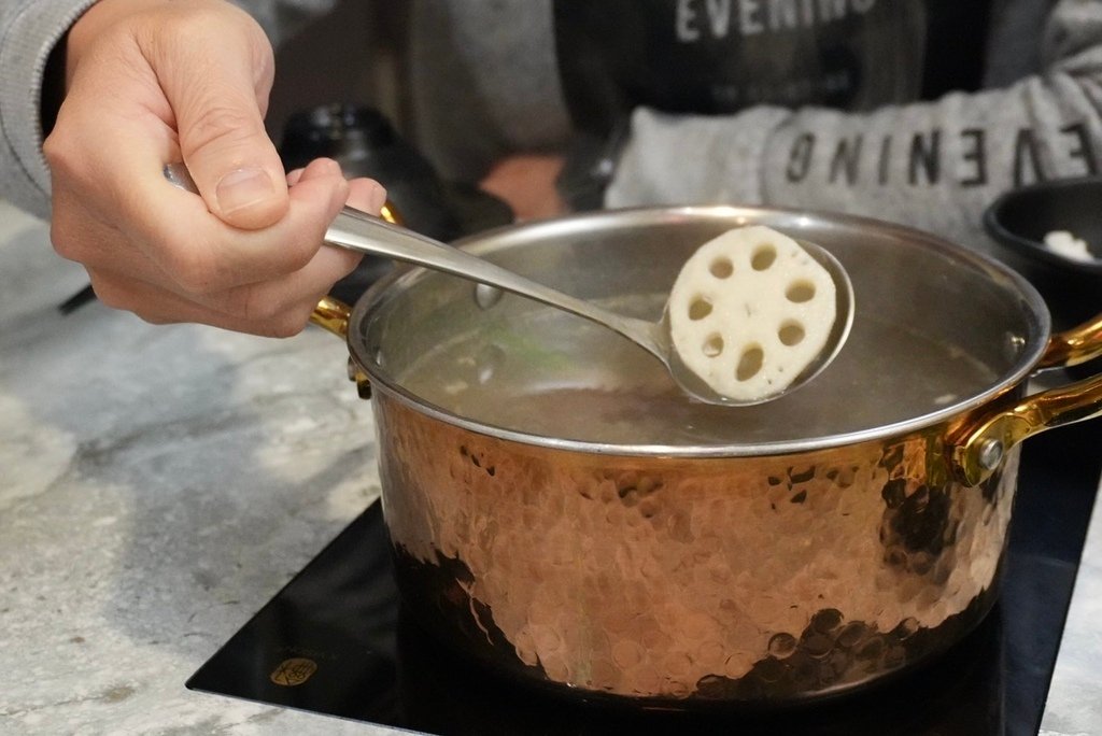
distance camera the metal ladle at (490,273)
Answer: 56.9 cm
